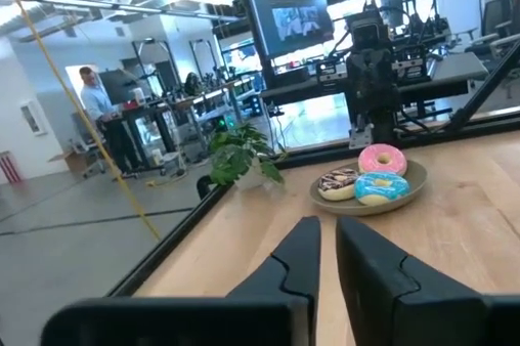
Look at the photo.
How far does the blue-iced donut at 380,186 extend at its longest (cm)? No need to be exact. 8 cm.
what is distance of the blue-iced donut at 380,186 to the camera
In cm, please. No need to be exact. 50 cm.
Can you estimate how far the blue-iced donut at 380,186 is from the pink-iced donut at 383,158 (cm)? No need to be exact. 9 cm.
distance from camera to the grey plate at 348,207 (cm)? No need to be exact. 49 cm.
